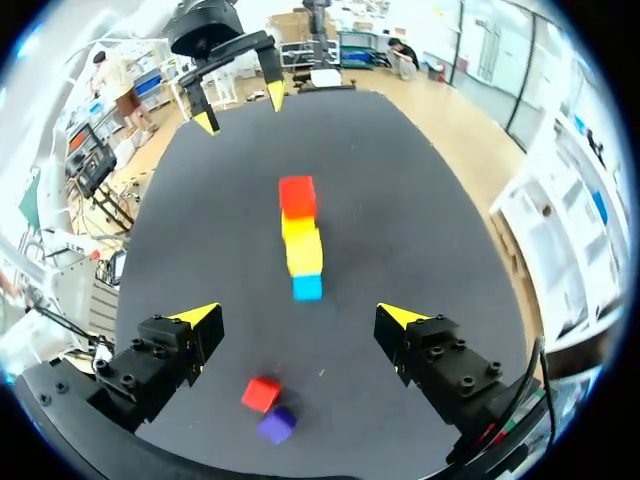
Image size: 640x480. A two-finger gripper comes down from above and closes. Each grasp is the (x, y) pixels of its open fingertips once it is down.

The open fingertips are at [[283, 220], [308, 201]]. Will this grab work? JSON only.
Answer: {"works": false, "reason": "too_narrow"}

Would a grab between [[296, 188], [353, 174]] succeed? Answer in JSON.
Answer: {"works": false, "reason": "slips"}

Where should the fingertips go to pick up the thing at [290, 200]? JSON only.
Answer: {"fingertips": [[270, 229], [330, 219]]}

